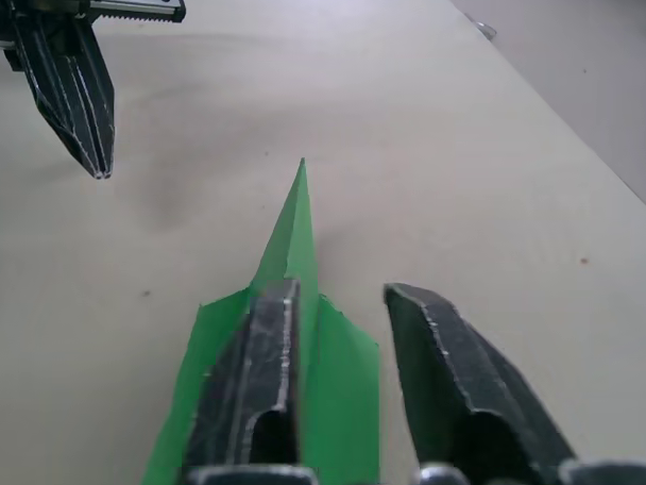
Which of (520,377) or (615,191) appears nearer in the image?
(520,377)

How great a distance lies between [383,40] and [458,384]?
337 millimetres

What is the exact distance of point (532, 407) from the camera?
0.205 feet

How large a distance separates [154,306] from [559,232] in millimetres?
217

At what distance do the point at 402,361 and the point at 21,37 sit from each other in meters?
0.199

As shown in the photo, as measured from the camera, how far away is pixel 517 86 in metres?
0.314

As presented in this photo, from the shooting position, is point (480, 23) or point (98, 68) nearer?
point (98, 68)

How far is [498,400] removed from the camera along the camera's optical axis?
0.062m

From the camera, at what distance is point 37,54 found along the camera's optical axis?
0.170 meters

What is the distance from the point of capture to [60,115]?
17.0 cm

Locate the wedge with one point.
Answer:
(296, 230)

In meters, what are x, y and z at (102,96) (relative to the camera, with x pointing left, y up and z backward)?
(0.098, 0.065, -0.181)

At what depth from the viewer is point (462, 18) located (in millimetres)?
373

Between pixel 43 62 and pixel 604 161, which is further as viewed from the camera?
pixel 604 161

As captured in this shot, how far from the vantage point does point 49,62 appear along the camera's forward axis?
171mm

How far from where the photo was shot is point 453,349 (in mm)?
69

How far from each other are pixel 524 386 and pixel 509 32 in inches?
15.39

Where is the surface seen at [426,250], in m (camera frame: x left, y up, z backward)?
(-0.054, -0.004, -0.217)
